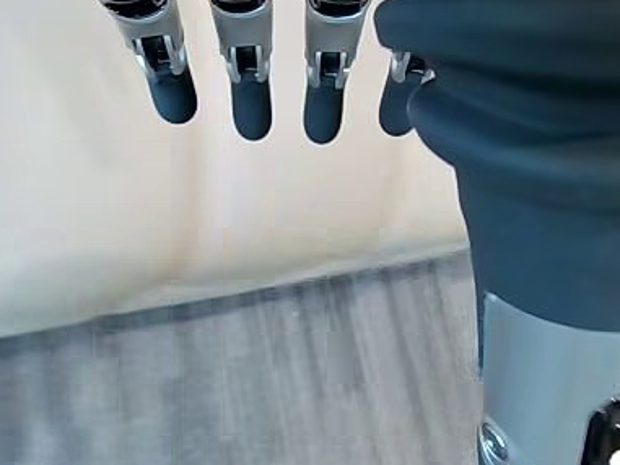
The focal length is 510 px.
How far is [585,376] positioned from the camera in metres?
0.066

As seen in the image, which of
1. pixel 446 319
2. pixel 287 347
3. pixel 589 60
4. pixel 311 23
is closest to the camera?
pixel 589 60

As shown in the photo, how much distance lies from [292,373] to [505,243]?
2.279 ft

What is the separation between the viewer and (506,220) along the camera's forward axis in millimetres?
62

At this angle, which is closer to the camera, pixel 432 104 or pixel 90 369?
pixel 432 104

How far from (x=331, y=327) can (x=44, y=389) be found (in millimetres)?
407

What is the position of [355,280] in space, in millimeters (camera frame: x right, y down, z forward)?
(75, 79, 838)

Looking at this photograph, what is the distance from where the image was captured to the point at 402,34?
2.50 inches

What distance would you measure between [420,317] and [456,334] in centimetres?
9.7

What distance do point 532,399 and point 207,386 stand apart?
0.617 metres

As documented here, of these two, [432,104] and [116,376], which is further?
[116,376]

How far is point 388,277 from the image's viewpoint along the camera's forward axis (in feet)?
2.900

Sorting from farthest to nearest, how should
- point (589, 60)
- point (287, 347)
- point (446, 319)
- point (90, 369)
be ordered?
point (446, 319), point (287, 347), point (90, 369), point (589, 60)

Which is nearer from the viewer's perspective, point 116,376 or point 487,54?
point 487,54

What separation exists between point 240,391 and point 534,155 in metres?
0.662

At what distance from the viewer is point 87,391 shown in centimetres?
55.3

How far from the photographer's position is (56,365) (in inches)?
21.22

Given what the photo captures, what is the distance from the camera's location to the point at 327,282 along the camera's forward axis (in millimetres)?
803

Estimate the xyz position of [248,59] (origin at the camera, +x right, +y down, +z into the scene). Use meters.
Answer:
(-0.019, -0.054, 0.157)

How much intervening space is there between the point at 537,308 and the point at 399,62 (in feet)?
0.331

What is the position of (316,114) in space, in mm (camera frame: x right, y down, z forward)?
(2, -42, 178)

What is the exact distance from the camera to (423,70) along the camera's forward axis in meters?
0.140

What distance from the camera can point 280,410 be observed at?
70.2 centimetres
